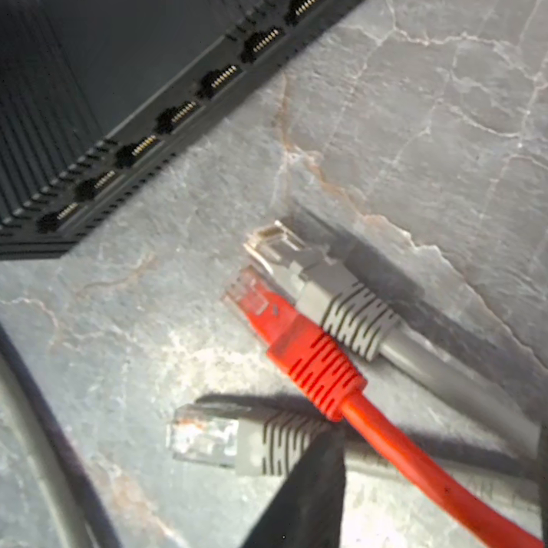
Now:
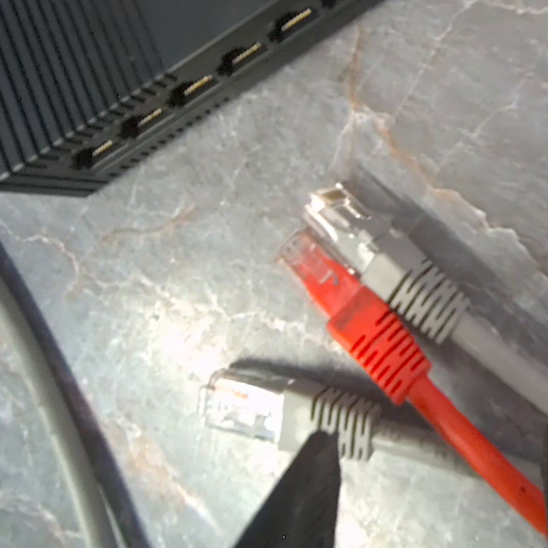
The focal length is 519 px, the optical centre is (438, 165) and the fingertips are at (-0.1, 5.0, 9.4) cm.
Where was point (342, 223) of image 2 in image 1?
[275, 257]
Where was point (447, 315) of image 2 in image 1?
[373, 332]
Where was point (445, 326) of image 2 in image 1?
[372, 343]
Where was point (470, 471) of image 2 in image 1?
[407, 480]
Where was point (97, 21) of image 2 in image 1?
[44, 99]
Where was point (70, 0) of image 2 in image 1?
[20, 83]
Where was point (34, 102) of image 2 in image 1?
out of view
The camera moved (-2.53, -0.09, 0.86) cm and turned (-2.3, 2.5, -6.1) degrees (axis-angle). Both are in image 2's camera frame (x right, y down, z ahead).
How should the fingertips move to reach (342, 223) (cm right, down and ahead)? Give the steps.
Same point in image 1: (275, 257)
Lens distortion: small
Corrected for the turn = (275, 257) rotated by (2.3, -2.5, 6.1) degrees = (243, 218)
Shift in x = 243 - 342 = -99 px
Pixels from centre = 243 - 438 = -195 px
Depth = (focal length × move right - pixels from centre × move ahead) / shift = (519 × (-2.53) - (-195) × 0.86) / (-99) = (-1313.07 - (-167.7)) / (-99) = -1145.37 / (-99) = 11.6 cm
Right of the camera = (x - centre x) × depth / focal length = (342 - 438) × 11.6 / 519 = -2.1 cm
Down from the camera = (y - centre y) × depth / focal length = (223 - 165) × 11.6 / 519 = 1.3 cm
From the fingertips = (right, down, depth) - fingertips = (-2.1, 1.3, 11.6) - (-0.1, 5.0, 9.4) = (-2.0, -3.7, 2.2) cm
Between the fingers? no
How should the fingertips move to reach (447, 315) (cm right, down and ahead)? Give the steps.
Same point in image 1: (373, 332)
Lens distortion: small
Corrected for the turn = (373, 332) rotated by (2.3, -2.5, 6.1) degrees = (335, 301)
Shift in x = 335 - 447 = -112 px
Pixels from centre = 335 - 438 = -103 px
Depth = (focal length × move right - pixels from centre × move ahead) / shift = (519 × (-2.53) - (-103) × 0.86) / (-112) = (-1313.07 - (-88.58)) / (-112) = -1224.49 / (-112) = 10.9 cm
Right of the camera ≈ 0.2 cm
Down from the camera ≈ 3.0 cm
From the fingertips = (right, down, depth) - fingertips = (0.2, 3.0, 10.9) - (-0.1, 5.0, 9.4) = (0.3, -2.0, 1.5) cm
Between the fingers? no
